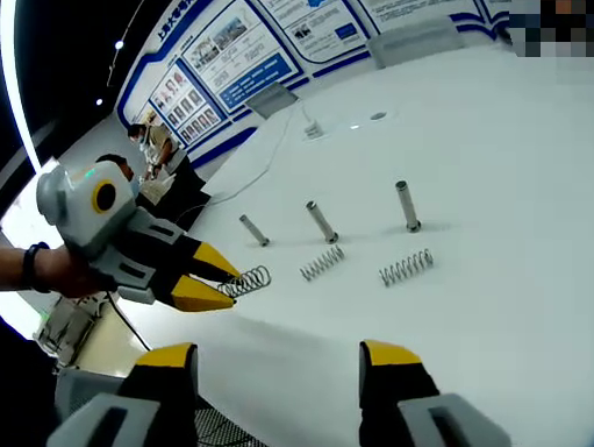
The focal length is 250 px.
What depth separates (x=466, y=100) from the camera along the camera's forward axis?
358mm

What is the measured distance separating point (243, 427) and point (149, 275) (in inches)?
6.60

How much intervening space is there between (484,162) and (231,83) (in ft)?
9.15

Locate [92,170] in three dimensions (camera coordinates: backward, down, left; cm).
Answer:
(-14.1, -4.4, 16.1)

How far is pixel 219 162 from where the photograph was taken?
353.4 cm

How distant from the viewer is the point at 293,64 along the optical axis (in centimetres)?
200.7

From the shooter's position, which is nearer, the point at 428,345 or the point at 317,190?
the point at 428,345

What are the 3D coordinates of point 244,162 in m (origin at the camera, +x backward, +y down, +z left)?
(-0.805, -0.209, 0.176)

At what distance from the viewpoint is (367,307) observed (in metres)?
0.21

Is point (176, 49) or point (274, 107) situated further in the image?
point (176, 49)

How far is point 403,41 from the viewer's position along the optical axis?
0.74 metres

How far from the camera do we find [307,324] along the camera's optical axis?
232 millimetres

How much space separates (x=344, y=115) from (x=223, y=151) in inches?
119.66

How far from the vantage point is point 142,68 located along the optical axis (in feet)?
8.10

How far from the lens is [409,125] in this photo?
0.41 metres

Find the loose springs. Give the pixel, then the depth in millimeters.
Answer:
(323, 262), 273 millimeters

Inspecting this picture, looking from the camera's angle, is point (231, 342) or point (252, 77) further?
point (252, 77)

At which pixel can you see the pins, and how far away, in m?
(255, 229), 0.360 m

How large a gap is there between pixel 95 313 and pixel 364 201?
4665 mm
